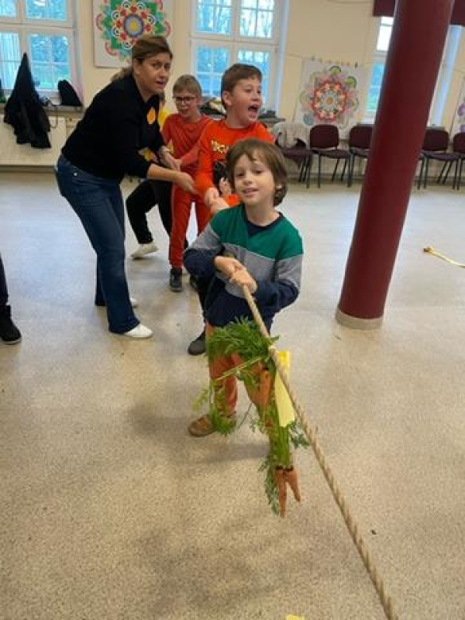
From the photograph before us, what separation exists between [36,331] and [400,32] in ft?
7.80

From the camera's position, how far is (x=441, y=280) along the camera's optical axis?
369cm

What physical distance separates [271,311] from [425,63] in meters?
1.60

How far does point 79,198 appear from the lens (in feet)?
7.34

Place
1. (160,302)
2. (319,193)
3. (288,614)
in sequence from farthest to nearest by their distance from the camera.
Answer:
(319,193) > (160,302) > (288,614)

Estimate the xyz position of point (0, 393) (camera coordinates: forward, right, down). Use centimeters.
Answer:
(211, -101, 36)

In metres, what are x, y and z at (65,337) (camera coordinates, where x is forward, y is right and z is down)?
(2.58, -0.89, 0.15)

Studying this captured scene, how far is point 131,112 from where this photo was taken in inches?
81.1

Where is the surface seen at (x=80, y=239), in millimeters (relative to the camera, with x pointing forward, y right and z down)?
(4008, -1252, -580)

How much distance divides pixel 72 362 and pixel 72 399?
0.31m

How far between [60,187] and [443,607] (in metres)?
2.21

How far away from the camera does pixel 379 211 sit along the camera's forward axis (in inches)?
103

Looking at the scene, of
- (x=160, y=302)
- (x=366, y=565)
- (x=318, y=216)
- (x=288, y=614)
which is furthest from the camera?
(x=318, y=216)

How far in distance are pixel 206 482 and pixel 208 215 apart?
5.03ft

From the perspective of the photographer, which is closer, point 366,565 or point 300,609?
point 366,565

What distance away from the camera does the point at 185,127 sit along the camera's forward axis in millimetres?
2971

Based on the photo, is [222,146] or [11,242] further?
[11,242]

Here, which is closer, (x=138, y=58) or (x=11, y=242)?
(x=138, y=58)

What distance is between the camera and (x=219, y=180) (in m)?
2.14

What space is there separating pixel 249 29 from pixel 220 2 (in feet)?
1.62

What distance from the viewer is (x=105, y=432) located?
6.31 ft

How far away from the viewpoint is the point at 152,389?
7.23 ft

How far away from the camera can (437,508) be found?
1.67 meters
